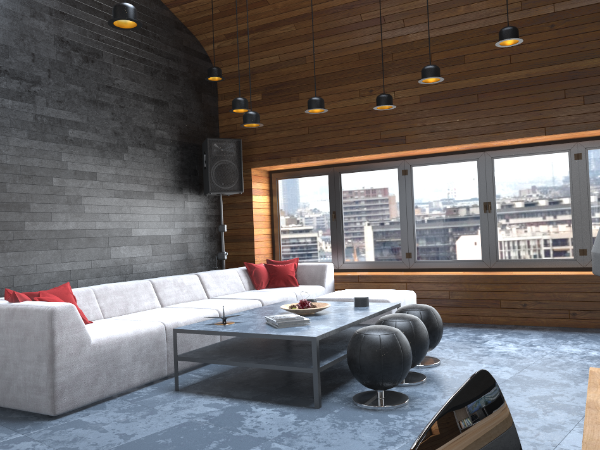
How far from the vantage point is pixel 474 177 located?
6.57 m

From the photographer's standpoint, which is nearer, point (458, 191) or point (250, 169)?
point (458, 191)

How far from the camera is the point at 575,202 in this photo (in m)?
6.05

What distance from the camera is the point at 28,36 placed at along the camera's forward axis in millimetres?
5172

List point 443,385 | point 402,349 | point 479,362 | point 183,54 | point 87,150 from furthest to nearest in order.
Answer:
point 183,54 > point 87,150 > point 479,362 > point 443,385 > point 402,349

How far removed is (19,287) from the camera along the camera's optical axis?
4.99 meters

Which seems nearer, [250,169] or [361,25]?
[361,25]

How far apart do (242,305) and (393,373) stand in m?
2.14

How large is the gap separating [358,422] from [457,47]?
456cm

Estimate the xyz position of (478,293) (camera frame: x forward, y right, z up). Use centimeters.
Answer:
(610, 194, -74)

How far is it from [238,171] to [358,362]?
4.20m

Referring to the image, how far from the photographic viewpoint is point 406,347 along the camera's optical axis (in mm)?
3373

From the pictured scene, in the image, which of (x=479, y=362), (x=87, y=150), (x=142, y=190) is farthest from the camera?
(x=142, y=190)

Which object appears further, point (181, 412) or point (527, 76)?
point (527, 76)

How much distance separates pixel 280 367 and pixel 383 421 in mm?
728

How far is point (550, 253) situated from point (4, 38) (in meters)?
5.85

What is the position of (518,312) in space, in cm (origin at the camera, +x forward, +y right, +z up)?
(590, 229, -92)

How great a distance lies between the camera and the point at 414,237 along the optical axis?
22.7 ft

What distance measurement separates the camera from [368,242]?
283 inches

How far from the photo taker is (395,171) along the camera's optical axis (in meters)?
7.02

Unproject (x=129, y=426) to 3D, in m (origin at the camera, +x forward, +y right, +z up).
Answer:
(3.19, -0.97, -1.14)

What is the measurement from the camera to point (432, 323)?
426 cm

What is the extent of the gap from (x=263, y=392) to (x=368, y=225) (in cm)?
377
